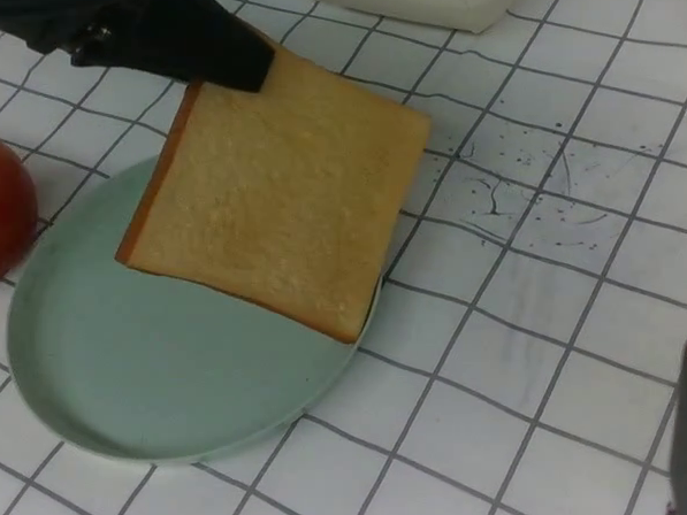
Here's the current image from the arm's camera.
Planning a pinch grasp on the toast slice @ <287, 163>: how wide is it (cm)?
It's about 11.0 centimeters across.

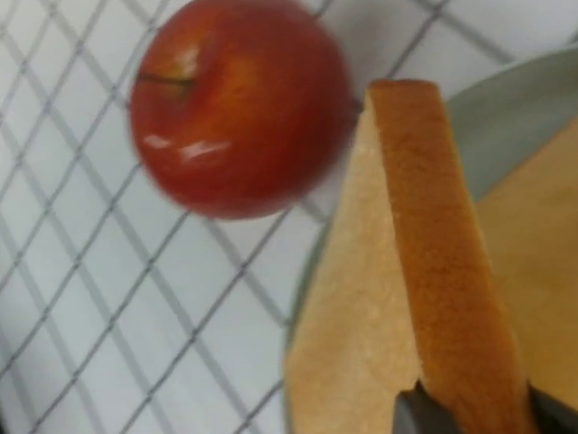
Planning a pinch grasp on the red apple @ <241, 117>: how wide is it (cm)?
It's about 7.8 centimeters across.

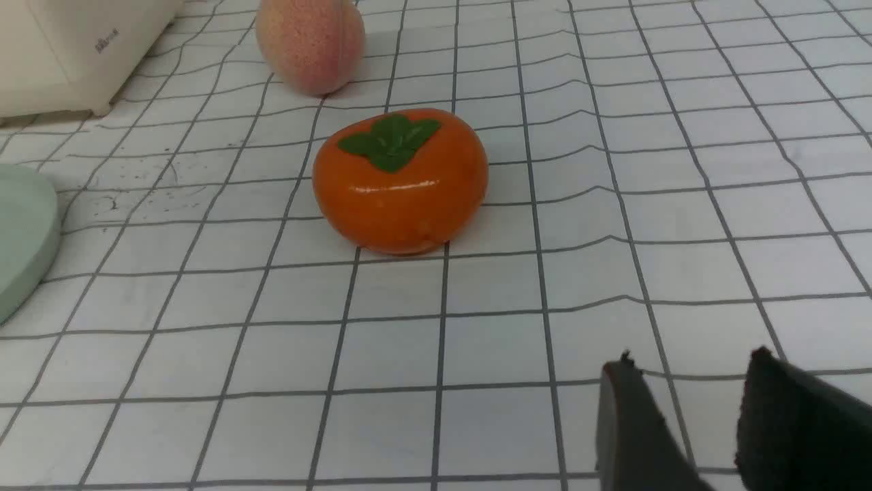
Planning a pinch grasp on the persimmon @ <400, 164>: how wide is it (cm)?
It's about 8.5 centimeters across.

